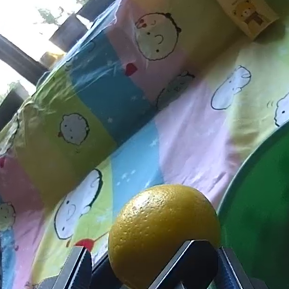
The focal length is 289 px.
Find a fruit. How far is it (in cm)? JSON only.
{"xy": [162, 232], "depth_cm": 11.8}
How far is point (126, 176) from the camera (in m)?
0.502
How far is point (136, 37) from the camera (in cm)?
51.2
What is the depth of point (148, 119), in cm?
56.1
